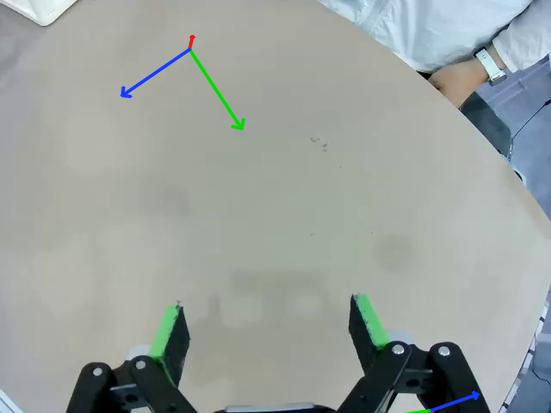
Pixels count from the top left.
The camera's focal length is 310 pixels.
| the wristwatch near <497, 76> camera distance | 373 mm |
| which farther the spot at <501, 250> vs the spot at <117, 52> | the spot at <501, 250> |
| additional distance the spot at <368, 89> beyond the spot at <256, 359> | 72 mm |
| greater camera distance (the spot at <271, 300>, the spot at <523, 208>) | the spot at <523, 208> |
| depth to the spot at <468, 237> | 313 mm |
